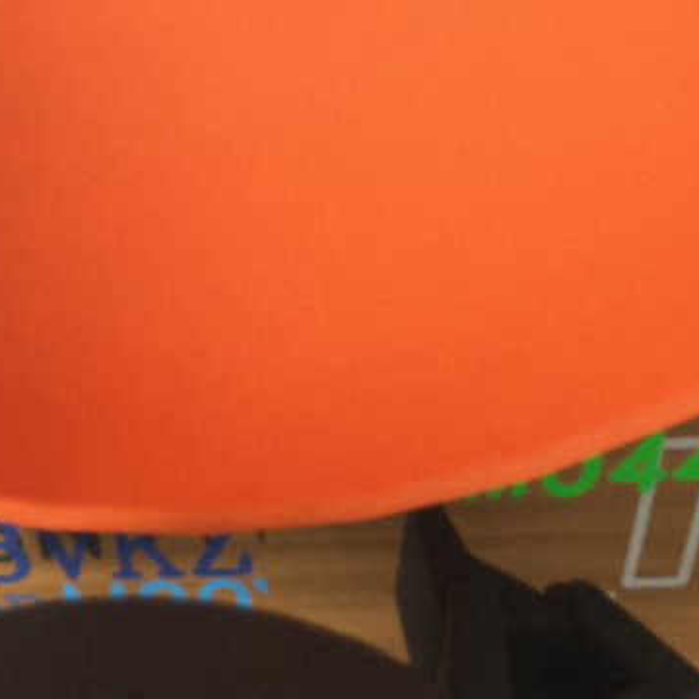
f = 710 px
Q1. Before grasping the point at 686,503, what lateral and vertical alignment move is needed?
A1. To aim the arm at the point at 686,503, jog it 9.4 centimetres to the right and 0.3 centimetres up.

Q2. How far away along the pointing direction is the point at 686,503 from the gripper fingertips?
A2. The gripper's remaining advance to be level with the point at 686,503 is 0.8 centimetres.

